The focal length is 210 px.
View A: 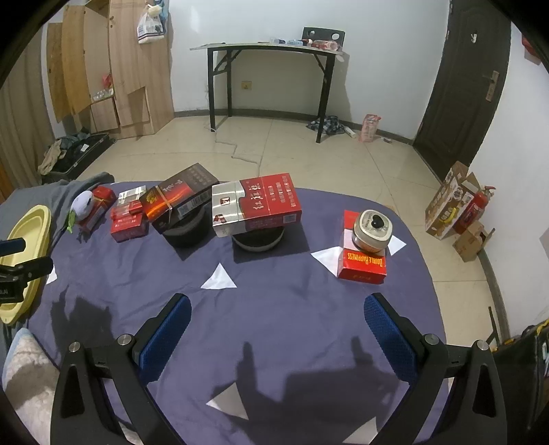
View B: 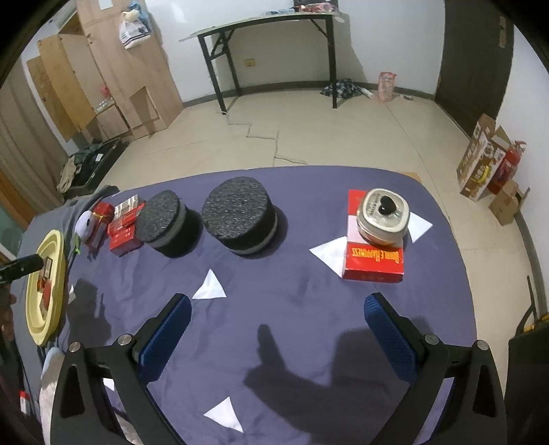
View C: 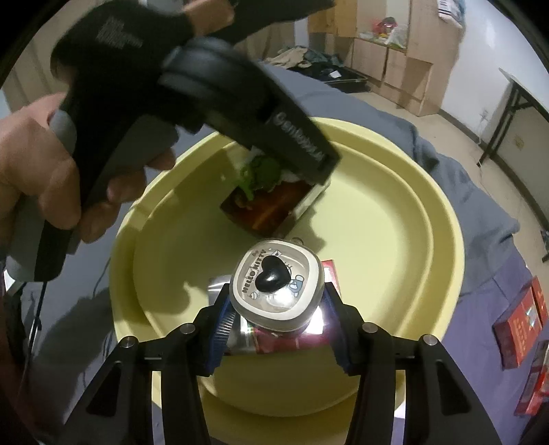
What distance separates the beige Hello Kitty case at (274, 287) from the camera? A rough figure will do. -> 9 cm
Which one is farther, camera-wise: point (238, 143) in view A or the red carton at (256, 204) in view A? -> Point (238, 143) in view A
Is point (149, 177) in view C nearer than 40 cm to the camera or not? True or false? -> True
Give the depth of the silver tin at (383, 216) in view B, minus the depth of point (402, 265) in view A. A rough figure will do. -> -10 cm
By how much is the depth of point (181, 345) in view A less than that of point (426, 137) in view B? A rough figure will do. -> 77 cm
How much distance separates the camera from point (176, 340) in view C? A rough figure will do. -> 7 cm
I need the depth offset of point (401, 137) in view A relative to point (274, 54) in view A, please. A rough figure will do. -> 38 cm
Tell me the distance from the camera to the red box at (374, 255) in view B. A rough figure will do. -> 17 cm
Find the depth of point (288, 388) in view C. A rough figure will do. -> 12 cm
